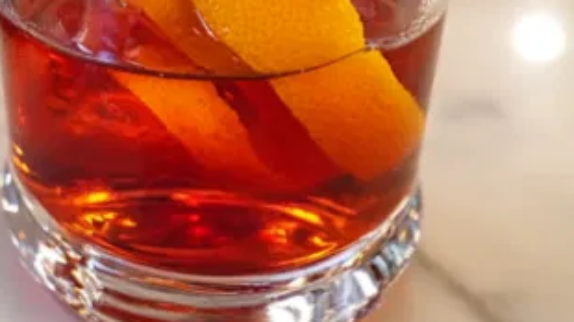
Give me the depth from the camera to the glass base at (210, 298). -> 0.306 metres.
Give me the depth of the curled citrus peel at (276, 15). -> 0.296 metres.
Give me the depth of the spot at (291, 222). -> 0.309 metres.
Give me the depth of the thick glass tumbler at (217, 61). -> 0.306 metres.
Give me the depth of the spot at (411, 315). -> 0.318 metres.
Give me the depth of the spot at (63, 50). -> 0.315 metres.
